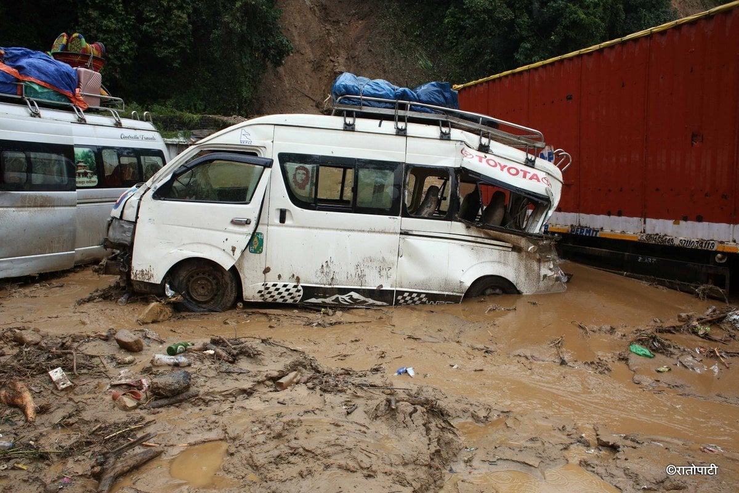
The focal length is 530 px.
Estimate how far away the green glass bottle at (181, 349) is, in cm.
459.0
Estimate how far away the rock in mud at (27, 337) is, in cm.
451.6
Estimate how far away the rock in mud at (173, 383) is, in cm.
383.8
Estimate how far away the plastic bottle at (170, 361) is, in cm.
430.1
